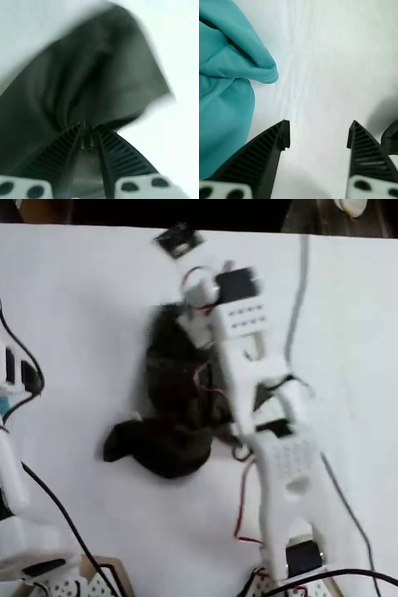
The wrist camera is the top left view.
### Length of the straight line joining pixel (x=36, y=103) and pixel (x=120, y=159), in m?
0.123 meters

### What is the true 3D distance from pixel (x=44, y=130) to pixel (x=120, y=151), in m?
0.112 meters

### Depth to pixel (x=120, y=151), please. Answer in m.
0.100 meters

### Out of pixel (x=144, y=148) and pixel (x=36, y=103), which is closer in?
pixel (x=36, y=103)

### So how far is pixel (x=63, y=19) from pixel (x=144, y=148), in m?
0.171 meters

### Which one is less deep in the scene, pixel (x=63, y=19) or pixel (x=120, y=159)?
pixel (x=120, y=159)

